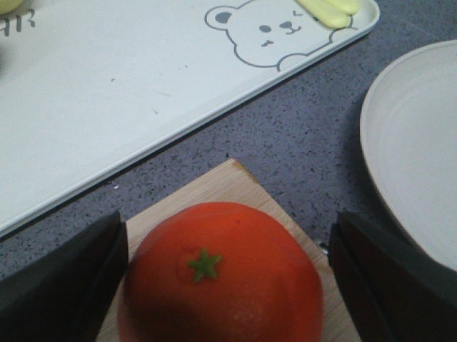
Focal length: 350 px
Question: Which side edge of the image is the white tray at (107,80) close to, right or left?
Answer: left

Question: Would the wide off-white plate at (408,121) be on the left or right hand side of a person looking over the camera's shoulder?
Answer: right

